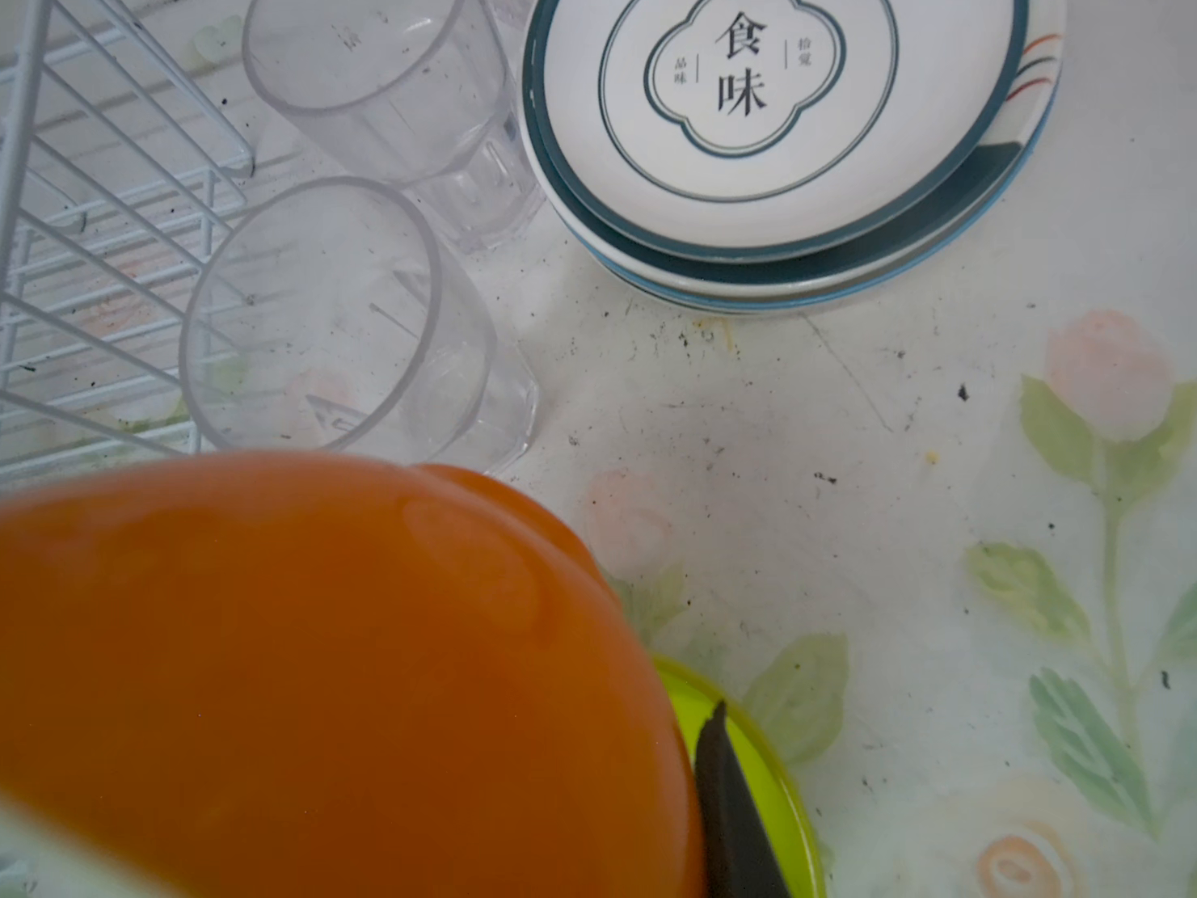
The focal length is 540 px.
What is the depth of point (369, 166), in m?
0.196
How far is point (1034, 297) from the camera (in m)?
0.207
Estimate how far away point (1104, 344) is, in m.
0.199
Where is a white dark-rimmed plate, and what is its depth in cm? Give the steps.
Location: (769, 81)
Edge pixels: (521, 94), (1005, 94)
Size in the image = 1005 - 521 = 484 px
True size ≈ 17.8 cm
Depth = focal length · true size / size in the image = 540 · 17.8 / 484 = 19.9 cm
